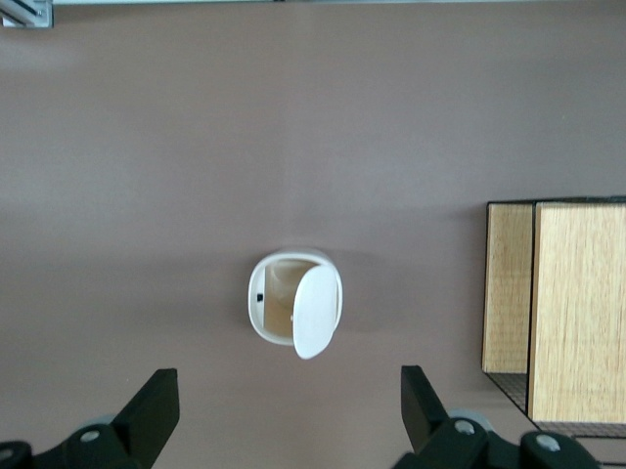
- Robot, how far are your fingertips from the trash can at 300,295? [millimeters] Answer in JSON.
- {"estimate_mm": 359}
